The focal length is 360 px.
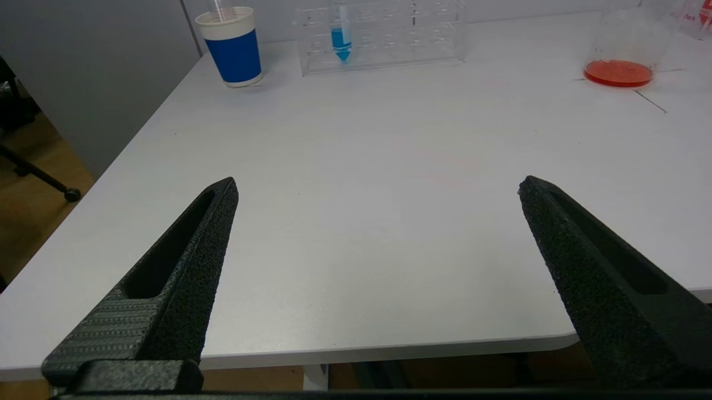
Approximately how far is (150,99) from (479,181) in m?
0.797

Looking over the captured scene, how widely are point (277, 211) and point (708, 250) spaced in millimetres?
322

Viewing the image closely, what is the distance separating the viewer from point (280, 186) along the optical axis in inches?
13.60

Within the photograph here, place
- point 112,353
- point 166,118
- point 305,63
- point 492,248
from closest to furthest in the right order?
point 112,353, point 492,248, point 166,118, point 305,63

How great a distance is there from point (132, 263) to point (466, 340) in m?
0.258

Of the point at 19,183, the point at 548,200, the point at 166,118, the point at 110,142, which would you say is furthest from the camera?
the point at 19,183

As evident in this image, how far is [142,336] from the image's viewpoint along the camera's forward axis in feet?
0.215

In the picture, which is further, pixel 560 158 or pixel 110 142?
pixel 110 142

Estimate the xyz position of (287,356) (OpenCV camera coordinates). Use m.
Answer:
(-0.040, 0.099, 0.222)

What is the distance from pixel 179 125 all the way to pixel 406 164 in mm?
303

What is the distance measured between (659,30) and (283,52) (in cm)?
52.9

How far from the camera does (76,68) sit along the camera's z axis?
0.775 meters

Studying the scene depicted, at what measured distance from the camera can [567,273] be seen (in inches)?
3.71

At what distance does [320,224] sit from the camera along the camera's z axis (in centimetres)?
30.2

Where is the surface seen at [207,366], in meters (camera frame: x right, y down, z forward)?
(-0.093, 0.109, 0.229)

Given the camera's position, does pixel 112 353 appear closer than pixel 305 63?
Yes

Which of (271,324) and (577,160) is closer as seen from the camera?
(271,324)

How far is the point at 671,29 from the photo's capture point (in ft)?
1.307

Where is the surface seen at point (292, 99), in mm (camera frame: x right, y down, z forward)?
(-82, -134, 490)

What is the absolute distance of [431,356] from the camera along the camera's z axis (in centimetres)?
22.1

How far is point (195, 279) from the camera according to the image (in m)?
0.087

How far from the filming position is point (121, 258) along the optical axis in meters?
0.294

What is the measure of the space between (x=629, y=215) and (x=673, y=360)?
26.8 centimetres
